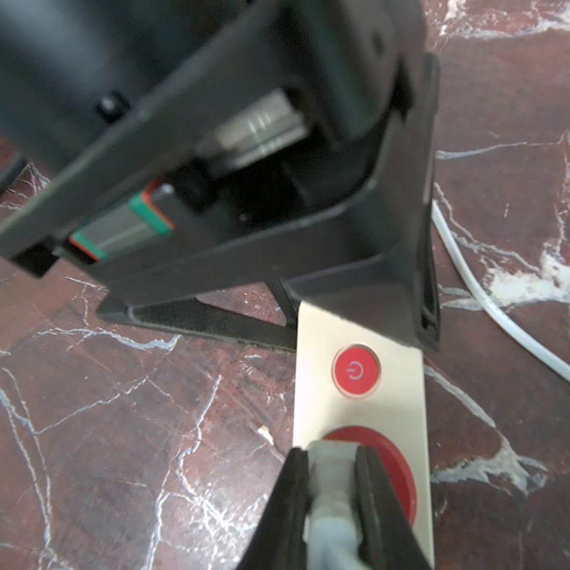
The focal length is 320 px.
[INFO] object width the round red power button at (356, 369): 16 millimetres
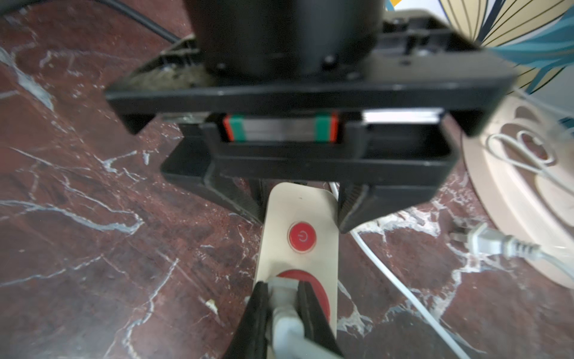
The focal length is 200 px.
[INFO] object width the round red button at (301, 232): 16 millimetres
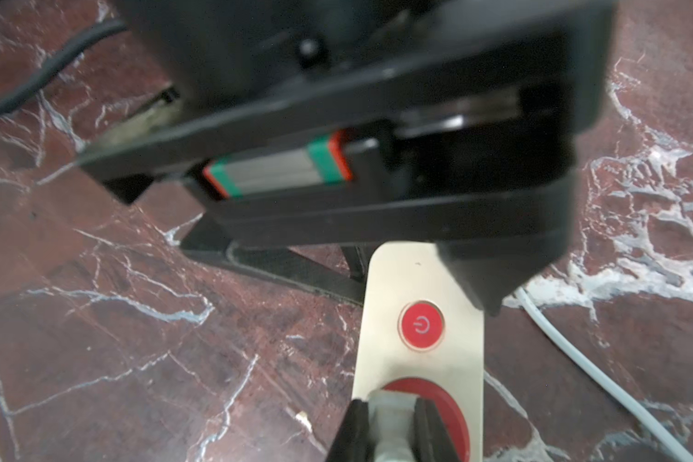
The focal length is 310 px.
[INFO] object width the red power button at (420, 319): 16 millimetres
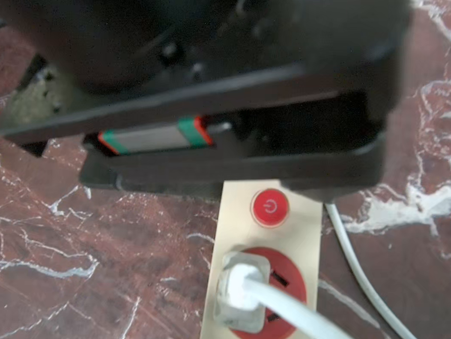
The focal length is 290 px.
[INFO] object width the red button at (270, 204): 16 millimetres
